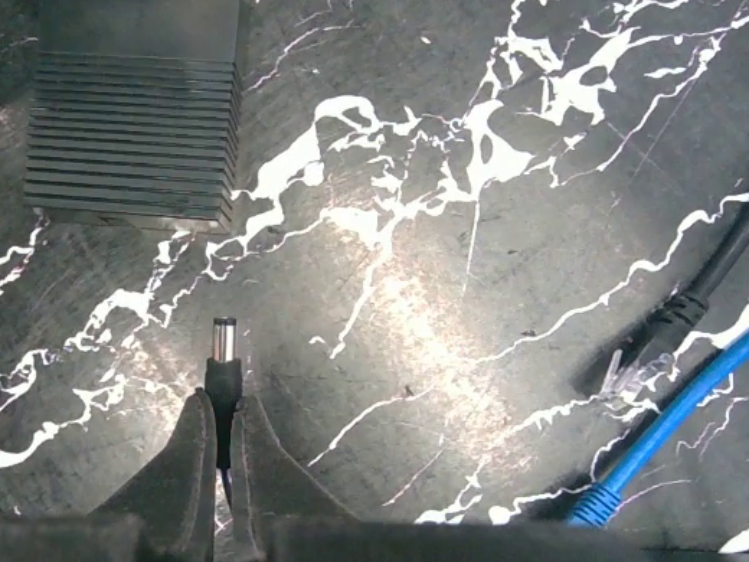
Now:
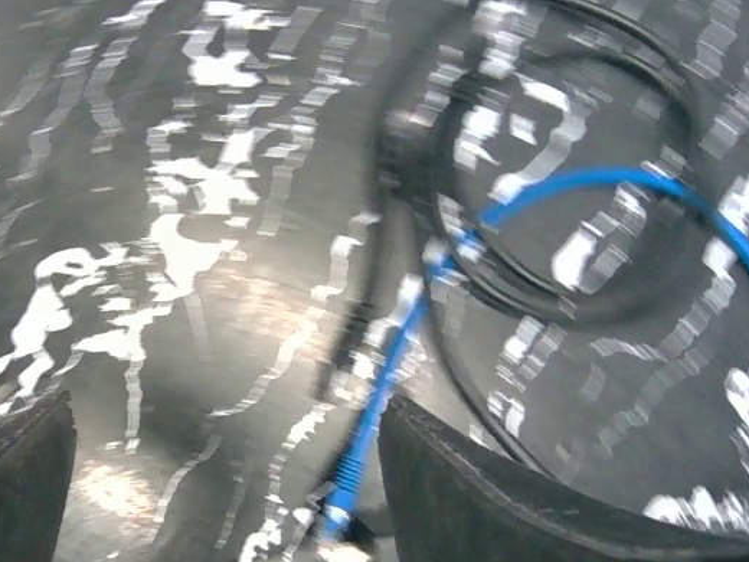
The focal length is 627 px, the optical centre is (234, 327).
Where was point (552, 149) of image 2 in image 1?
out of view
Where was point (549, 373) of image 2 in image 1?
out of view
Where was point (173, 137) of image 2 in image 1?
[527, 5]
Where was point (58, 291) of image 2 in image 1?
[323, 140]
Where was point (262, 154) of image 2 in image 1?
[631, 65]
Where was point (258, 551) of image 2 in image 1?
hidden
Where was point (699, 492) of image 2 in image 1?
out of view
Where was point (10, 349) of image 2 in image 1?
[252, 185]
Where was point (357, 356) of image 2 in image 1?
[648, 359]
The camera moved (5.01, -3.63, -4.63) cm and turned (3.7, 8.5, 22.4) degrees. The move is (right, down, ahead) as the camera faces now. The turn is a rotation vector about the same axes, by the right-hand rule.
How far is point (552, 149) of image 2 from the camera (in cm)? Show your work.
In image 1: out of view, so can't triangulate
Estimated depth ≈ 28.5 cm
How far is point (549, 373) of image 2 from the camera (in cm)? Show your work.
In image 1: out of view, so can't triangulate
Estimated depth ≈ 28.0 cm
